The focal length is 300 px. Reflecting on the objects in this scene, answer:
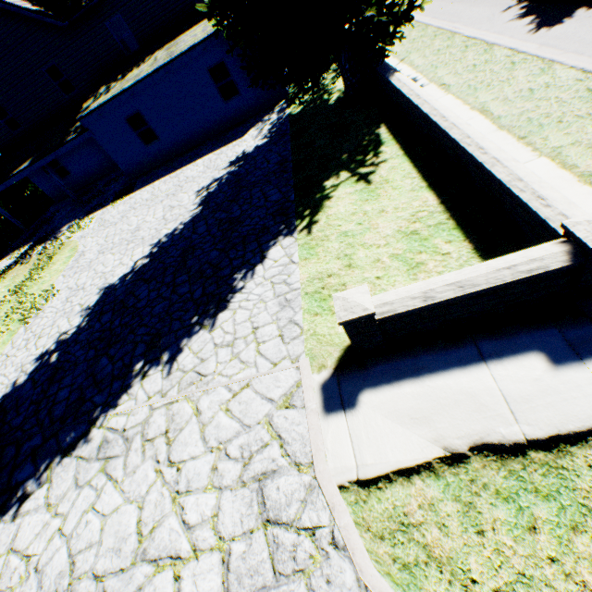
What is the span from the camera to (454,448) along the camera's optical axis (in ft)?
9.71

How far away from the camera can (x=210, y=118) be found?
15234 mm

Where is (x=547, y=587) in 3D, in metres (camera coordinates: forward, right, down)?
(2.20, 1.87, 2.17)

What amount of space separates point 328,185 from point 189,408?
5924 mm

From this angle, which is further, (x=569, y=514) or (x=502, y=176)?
(x=502, y=176)

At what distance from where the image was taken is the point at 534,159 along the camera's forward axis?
501 centimetres

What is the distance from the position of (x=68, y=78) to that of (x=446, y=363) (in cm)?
2521

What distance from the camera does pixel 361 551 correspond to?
2.75 meters

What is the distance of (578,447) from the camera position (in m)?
2.60

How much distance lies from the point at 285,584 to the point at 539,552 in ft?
7.31

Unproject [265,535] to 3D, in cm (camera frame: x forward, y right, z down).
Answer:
(320, -33, 258)

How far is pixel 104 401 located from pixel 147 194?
11014 mm

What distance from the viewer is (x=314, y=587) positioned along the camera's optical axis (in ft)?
9.07

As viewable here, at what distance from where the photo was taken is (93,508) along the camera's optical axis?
168 inches

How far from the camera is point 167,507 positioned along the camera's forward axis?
150 inches

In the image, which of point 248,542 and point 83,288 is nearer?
point 248,542

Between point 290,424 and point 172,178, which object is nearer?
point 290,424

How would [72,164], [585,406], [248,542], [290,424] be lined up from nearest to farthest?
[585,406]
[248,542]
[290,424]
[72,164]

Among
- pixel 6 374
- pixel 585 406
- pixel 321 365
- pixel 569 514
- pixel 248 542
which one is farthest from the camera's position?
pixel 6 374

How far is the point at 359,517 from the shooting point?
292 centimetres

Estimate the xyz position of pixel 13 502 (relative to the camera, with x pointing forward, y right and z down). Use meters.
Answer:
(4.99, -4.76, 3.48)

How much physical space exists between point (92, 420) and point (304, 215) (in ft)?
19.9

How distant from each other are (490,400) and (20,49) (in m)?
26.9
